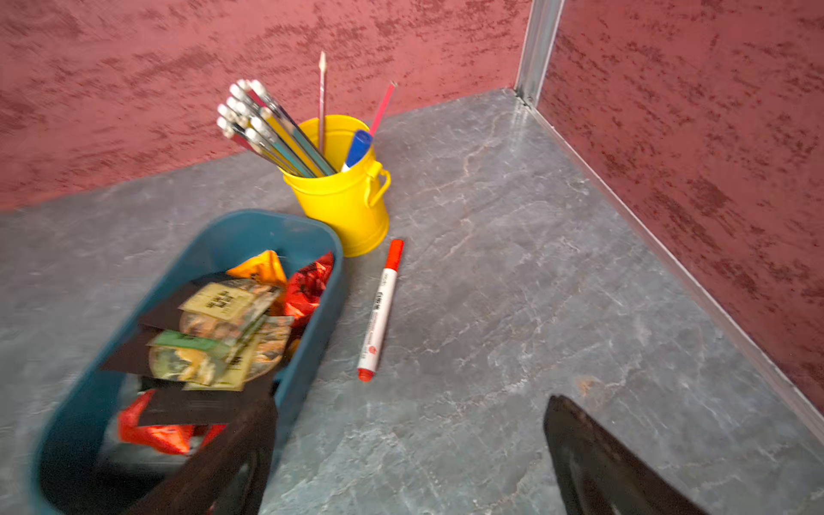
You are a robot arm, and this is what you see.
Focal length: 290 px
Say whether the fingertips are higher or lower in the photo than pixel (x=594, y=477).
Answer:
higher
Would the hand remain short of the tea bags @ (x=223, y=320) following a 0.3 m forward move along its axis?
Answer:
nope
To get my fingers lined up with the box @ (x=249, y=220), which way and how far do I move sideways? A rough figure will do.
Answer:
0.17 m to the left
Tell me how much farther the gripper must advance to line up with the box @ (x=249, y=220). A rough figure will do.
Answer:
0.23 m
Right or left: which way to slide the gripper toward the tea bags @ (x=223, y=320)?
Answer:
left
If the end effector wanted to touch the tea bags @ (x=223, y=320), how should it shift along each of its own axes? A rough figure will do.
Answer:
0.16 m to the left / 0.07 m down / 0.13 m forward
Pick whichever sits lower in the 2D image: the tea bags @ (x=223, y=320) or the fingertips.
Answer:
the fingertips
